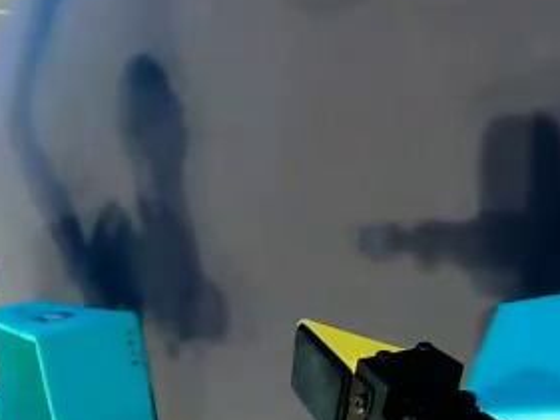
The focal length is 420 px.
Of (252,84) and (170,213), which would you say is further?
(170,213)

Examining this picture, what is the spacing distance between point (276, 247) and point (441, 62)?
0.205 meters

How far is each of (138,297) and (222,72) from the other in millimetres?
293

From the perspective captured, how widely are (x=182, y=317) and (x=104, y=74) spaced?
331 mm

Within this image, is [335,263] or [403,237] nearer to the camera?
[403,237]

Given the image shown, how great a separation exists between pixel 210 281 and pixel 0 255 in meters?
0.700

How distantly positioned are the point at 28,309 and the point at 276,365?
0.448 m

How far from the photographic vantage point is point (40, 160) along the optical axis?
2.103ft

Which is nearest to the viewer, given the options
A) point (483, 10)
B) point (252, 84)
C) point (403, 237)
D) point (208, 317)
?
point (483, 10)

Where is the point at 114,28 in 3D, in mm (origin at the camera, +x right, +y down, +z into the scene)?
(-206, -239, 483)

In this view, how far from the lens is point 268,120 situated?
0.363 meters

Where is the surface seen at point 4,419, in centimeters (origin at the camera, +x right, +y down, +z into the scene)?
(-48.3, 42.6, 61.0)

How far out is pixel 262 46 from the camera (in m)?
0.357

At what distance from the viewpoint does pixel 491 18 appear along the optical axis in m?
0.244

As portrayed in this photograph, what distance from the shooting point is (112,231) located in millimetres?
519

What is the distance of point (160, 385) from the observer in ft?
1.588

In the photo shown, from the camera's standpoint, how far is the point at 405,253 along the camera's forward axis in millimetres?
304

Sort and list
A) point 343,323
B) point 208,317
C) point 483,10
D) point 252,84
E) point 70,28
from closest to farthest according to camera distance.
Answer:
point 483,10 → point 343,323 → point 252,84 → point 208,317 → point 70,28

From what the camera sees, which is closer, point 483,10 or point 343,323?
point 483,10

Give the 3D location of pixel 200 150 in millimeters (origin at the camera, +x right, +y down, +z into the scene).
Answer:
(-79, -60, 414)

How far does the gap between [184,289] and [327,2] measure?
1.048ft

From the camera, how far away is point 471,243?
0.274 meters

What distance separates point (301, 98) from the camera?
0.341 meters
